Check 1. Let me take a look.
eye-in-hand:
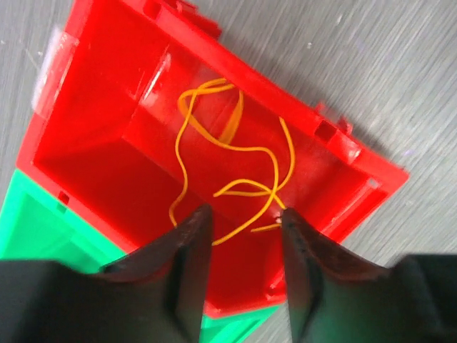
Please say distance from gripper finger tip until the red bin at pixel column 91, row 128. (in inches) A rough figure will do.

5

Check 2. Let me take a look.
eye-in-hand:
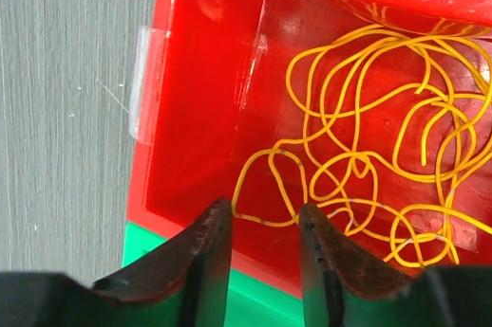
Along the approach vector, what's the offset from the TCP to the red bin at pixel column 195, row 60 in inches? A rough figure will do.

2

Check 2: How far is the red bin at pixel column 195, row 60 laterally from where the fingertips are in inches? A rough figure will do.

left: 1

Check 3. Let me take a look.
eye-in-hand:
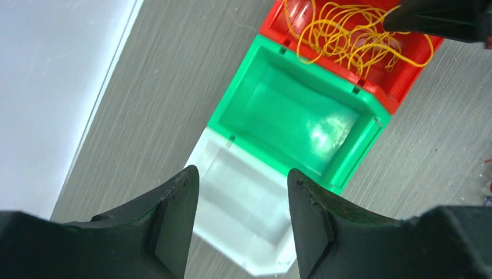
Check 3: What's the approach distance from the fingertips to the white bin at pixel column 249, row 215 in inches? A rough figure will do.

3

